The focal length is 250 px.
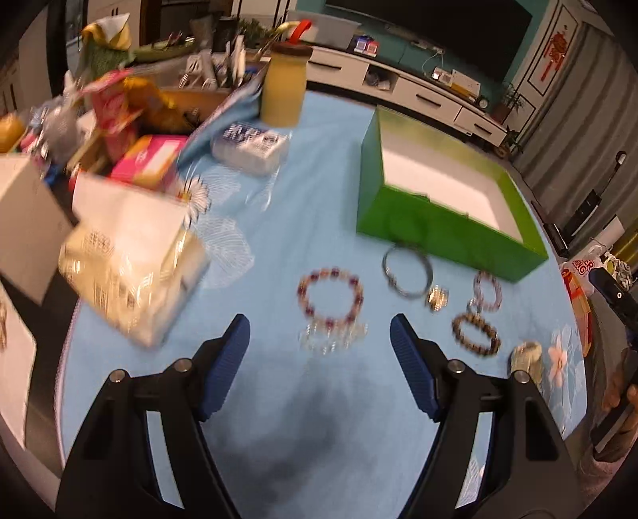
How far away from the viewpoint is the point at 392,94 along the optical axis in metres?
1.506

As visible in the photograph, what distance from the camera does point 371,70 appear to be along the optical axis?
1.419m

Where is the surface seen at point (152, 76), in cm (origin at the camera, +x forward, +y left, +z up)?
(23.8, 26.0, 27.5)

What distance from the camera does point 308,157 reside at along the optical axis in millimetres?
314

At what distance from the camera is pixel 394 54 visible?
144.1 centimetres

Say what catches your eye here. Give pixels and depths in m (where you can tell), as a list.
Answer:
- pink box [148,160]: 0.171 m
- silver bangle [407,272]
- tissue pack [136,272]: 0.130 m
- yellow bottle [285,86]: 0.295 m
- red bead bracelet [331,298]
- green box [447,232]: 0.231 m

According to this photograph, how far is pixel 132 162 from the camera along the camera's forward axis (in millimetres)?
165

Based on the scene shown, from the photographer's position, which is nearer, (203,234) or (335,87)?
(203,234)

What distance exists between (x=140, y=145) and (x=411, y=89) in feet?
6.233

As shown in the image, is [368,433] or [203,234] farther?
[203,234]

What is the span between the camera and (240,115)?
0.937 ft

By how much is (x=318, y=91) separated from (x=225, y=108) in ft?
5.438

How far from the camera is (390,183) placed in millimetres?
325

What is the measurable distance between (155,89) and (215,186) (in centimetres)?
15.5

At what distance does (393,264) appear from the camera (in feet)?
0.812

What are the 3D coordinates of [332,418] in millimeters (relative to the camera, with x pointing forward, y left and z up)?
(154, -10, -125)

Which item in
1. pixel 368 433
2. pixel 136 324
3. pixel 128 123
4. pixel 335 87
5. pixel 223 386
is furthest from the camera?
pixel 335 87

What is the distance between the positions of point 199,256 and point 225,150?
153mm
